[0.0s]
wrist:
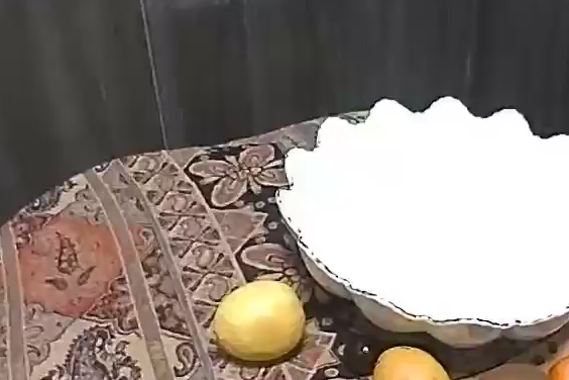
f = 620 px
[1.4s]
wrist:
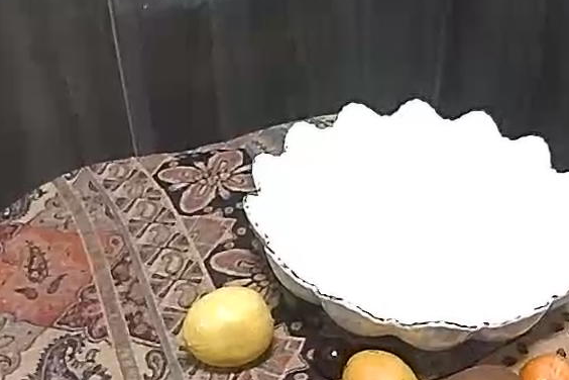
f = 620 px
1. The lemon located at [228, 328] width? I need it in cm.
6.4
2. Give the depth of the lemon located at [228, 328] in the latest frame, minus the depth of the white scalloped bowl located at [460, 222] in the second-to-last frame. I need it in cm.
-11.8
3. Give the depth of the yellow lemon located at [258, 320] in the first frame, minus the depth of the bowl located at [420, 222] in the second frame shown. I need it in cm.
-12.8
